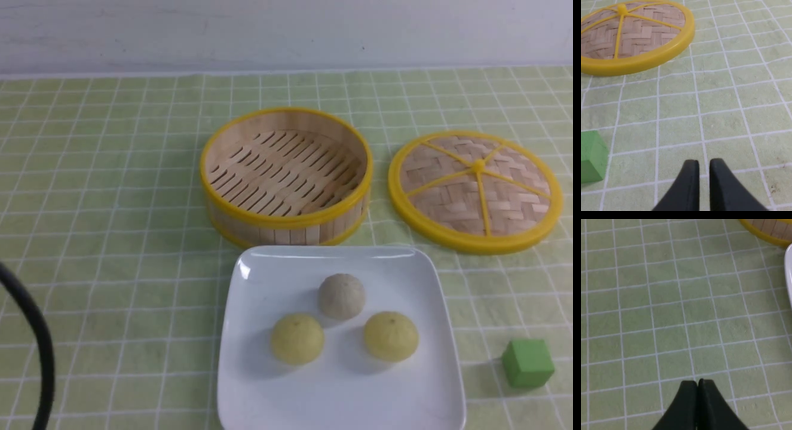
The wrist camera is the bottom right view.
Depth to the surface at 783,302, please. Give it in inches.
17.6 inches.
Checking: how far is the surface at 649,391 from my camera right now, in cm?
39.3 centimetres.
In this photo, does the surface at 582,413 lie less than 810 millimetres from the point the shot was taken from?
Yes.
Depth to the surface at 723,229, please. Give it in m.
0.510 metres.
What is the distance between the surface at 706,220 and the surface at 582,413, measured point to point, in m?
0.380 metres.
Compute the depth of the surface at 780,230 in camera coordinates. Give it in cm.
45.8 centimetres.
